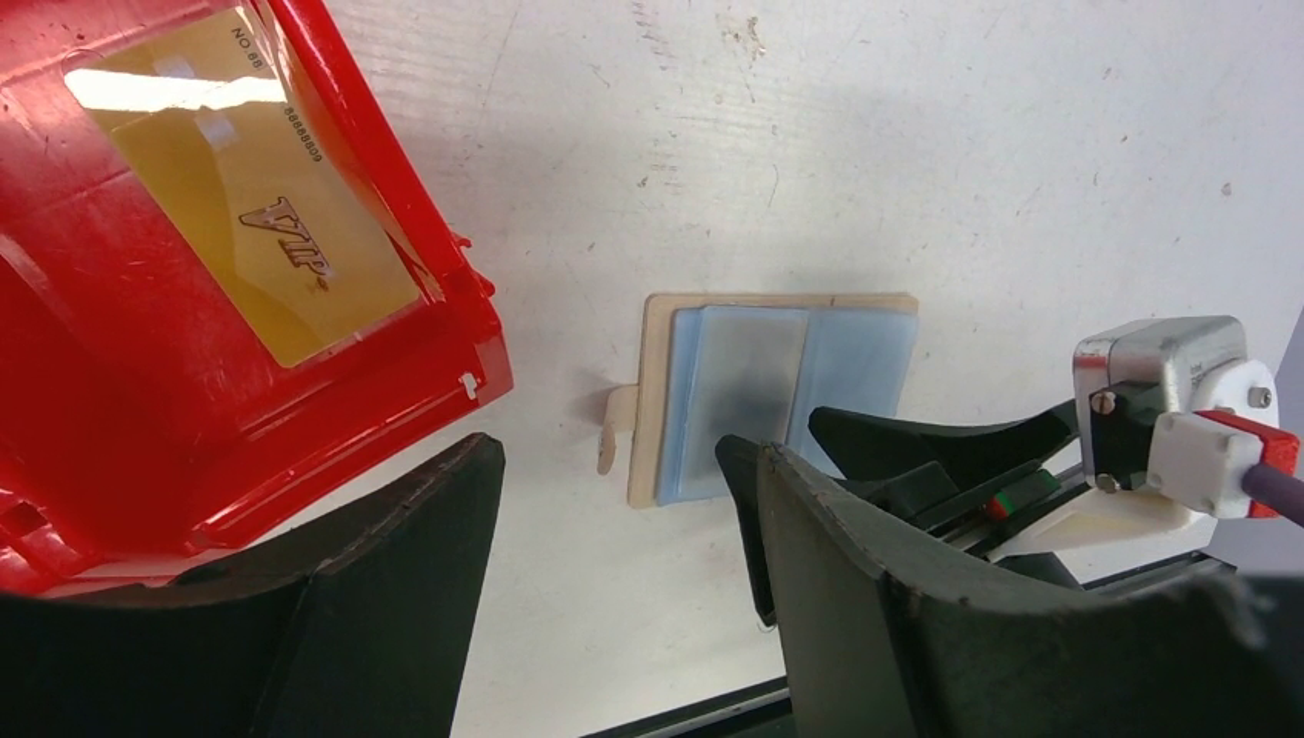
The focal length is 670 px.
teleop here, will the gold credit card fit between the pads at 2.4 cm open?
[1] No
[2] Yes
1
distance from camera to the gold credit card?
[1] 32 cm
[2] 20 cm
2
